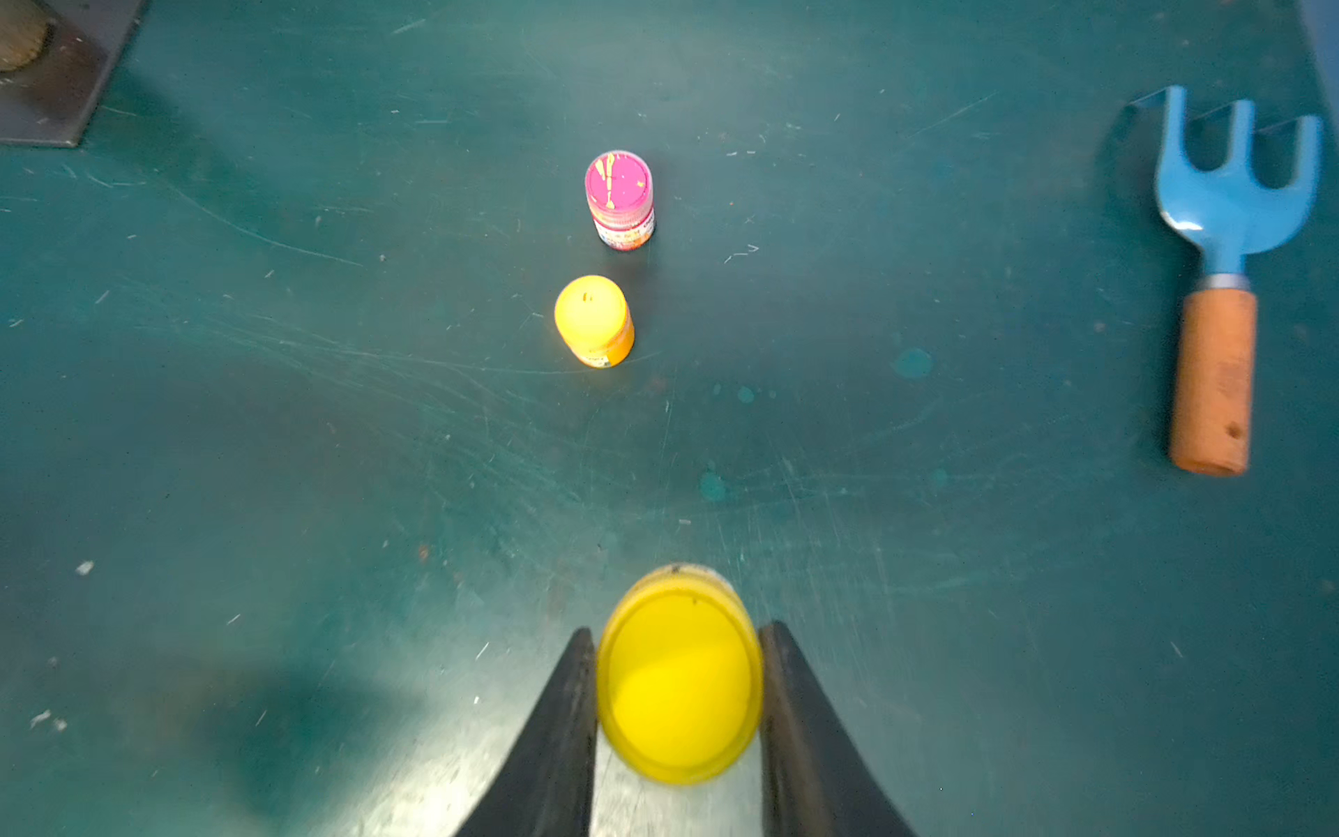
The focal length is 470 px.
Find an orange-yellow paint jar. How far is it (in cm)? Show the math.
Position in the image: (593, 315)
Endpoints: (575, 281), (617, 364)
Size in the image = sqrt((617 - 575)^2 + (364 - 281)^2) = 93 px
Real size: about 4.3 cm
Depth = focal length * real size / size in the image = 470 * 4.3 / 93 = 21.7 cm
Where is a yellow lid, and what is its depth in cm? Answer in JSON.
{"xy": [681, 655], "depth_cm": 8.8}
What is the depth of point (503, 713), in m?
0.209
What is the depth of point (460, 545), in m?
0.228
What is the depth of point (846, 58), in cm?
29.8
